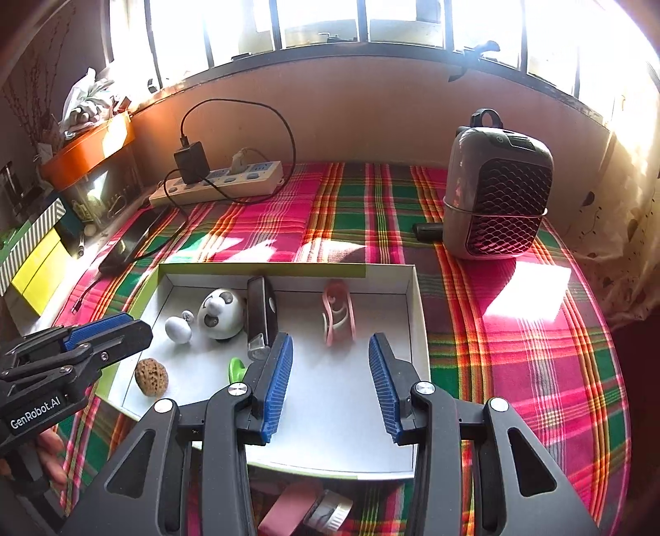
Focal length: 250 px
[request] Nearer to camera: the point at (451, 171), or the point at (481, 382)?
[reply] The point at (481, 382)
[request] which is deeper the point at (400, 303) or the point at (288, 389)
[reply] The point at (400, 303)
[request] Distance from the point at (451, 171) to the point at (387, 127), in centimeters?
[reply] ~23.4 centimeters
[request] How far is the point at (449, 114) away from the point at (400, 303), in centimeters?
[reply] ~33.8 centimeters
